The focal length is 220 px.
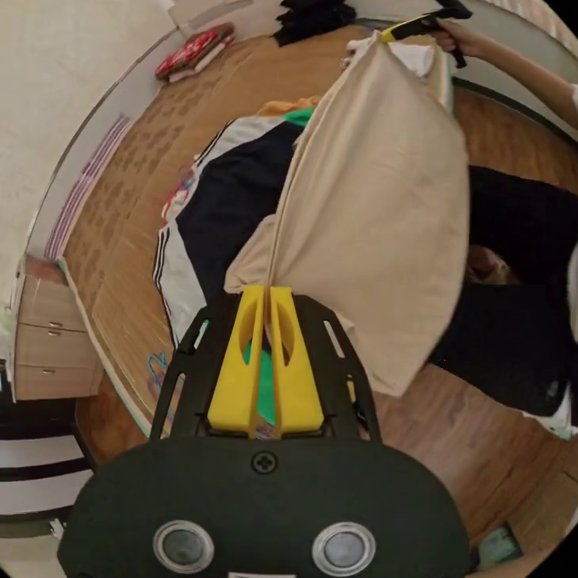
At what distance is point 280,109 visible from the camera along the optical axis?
493mm

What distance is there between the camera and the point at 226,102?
72.5cm

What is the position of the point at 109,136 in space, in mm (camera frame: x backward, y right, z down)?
(-1032, -1247, -1100)

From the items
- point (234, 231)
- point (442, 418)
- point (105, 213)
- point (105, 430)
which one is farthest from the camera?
point (105, 430)

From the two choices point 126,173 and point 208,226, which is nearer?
point 208,226

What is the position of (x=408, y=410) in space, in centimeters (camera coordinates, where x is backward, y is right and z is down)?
(-68.7, 44.7, 43.9)

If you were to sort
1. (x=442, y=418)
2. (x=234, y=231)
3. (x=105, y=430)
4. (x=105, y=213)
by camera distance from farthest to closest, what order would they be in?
(x=105, y=430), (x=105, y=213), (x=442, y=418), (x=234, y=231)

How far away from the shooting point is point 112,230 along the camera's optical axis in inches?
31.40

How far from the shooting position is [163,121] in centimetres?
90.1

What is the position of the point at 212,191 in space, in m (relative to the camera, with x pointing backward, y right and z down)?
(-0.477, -0.176, -0.230)

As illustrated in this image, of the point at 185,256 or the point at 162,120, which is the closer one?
the point at 185,256

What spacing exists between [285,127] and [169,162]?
0.583 meters

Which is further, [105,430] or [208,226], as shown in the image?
[105,430]

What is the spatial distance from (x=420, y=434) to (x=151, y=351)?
38.15 inches

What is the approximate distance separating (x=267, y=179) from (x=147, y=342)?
0.550m

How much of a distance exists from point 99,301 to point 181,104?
1.113m

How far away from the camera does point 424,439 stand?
64.0cm

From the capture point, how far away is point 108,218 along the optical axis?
85.2cm

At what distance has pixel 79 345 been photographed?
3.639ft

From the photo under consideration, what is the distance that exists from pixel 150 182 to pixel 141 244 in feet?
1.006

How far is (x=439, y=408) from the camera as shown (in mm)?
651

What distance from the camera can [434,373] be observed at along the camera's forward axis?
0.690 metres

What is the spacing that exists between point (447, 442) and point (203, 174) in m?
1.198
